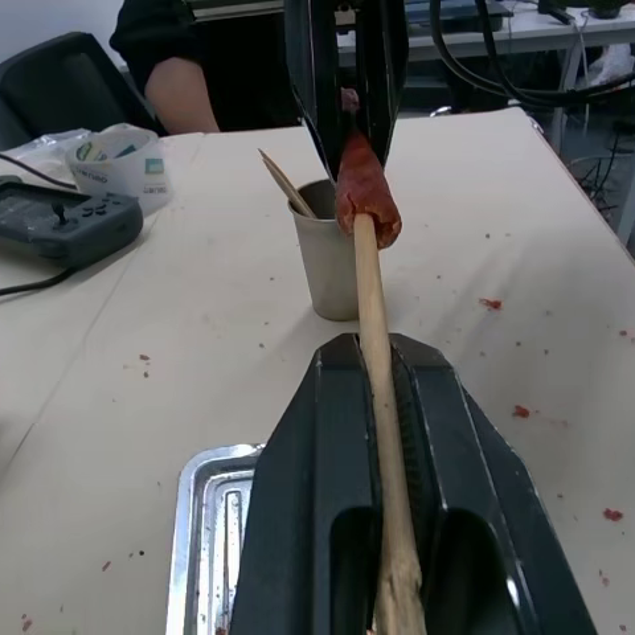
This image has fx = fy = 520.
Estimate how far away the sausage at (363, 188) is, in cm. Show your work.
Real size ~ 1.3 cm
Opposite edges: (336, 199), (385, 181)
Size in pixels = sqrt((385 - 336)**2 + (199 - 181)**2) = 52 px
Distance = focal length * real size / size in pixels = 520 * 1.3 / 52 = 13.0 cm
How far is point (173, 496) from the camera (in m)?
0.261
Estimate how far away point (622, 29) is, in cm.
123.1
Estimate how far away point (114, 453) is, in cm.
28.9
